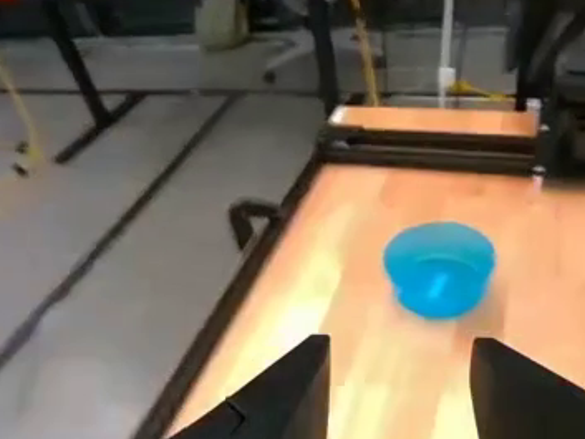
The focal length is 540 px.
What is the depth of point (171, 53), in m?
3.506
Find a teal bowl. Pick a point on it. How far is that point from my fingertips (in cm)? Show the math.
Where the fingertips would meet: pixel (399, 358), depth ≈ 11.0 cm
Teal bowl: pixel (439, 269), depth ≈ 57.4 cm
Ahead = object depth - fingertip depth = 57.4 - 11.0 = 46.4 cm
Right of the fingertips ≈ 8.7 cm
Down from the fingertips ≈ -1.5 cm
Distance = √(ahead² + right² + down²) = √(46.4² + 8.7² + (-1.5)²) = 47.2 cm
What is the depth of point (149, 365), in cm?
165.9
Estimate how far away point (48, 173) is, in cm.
260.6
